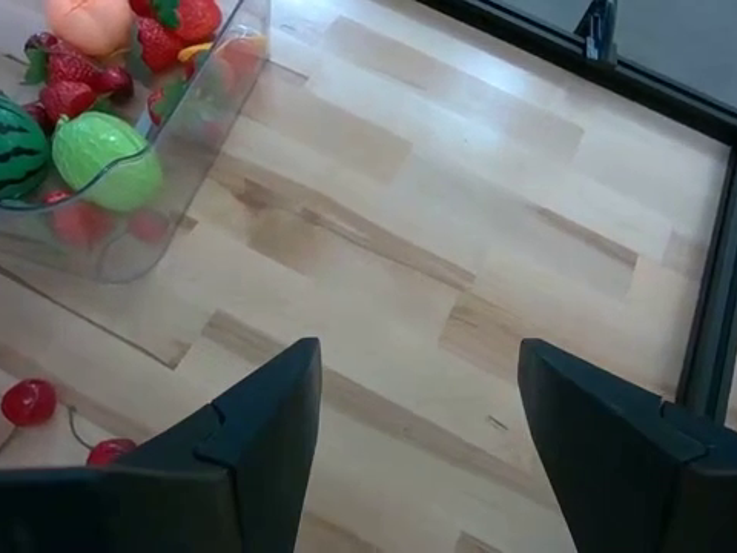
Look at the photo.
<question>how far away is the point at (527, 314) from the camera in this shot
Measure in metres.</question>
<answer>~0.324 m</answer>
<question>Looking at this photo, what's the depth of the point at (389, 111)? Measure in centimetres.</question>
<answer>~38.1 cm</answer>
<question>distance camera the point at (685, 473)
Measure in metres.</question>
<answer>~0.057 m</answer>
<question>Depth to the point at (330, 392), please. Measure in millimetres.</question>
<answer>~294 mm</answer>
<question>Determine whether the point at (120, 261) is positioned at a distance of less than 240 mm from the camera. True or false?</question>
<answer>False</answer>
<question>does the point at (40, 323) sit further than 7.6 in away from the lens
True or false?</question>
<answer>True</answer>
